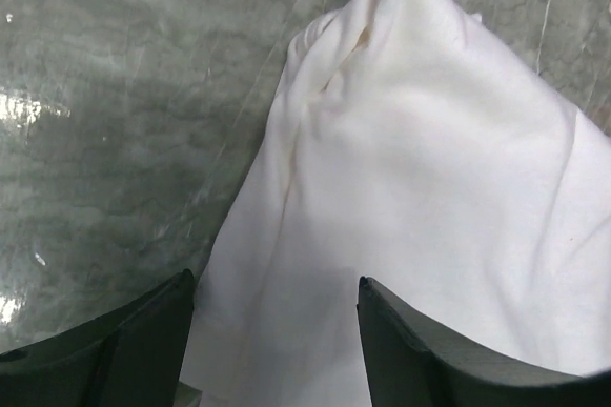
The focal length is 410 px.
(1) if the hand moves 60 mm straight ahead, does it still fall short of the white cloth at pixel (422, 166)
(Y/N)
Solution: N
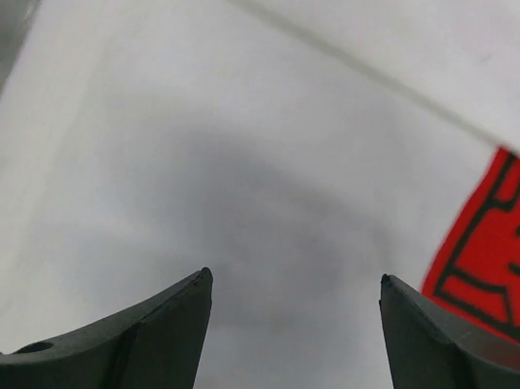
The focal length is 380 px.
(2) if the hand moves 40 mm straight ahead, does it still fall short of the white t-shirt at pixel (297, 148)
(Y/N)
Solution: Y
